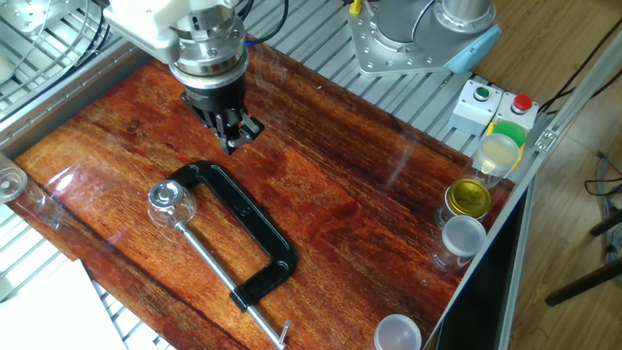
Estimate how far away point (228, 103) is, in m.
0.528
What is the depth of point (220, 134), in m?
0.616
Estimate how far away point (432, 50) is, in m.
0.906
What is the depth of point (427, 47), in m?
0.916
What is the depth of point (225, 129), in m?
0.584
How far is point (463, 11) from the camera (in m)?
0.797
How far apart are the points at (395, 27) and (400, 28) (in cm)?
1.8
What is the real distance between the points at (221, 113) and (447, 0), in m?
0.494
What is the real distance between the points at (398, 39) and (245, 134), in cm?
55.8
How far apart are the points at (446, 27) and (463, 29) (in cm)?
3.0
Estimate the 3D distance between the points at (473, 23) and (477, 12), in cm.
2.7
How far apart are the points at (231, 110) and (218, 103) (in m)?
0.028
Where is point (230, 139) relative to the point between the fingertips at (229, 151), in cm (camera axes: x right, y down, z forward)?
0.9, -1.3, -4.5
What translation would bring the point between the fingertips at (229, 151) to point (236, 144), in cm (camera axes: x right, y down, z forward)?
1.9, -0.6, -5.6
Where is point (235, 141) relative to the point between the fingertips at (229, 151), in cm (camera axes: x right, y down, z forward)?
1.9, -1.0, -6.1
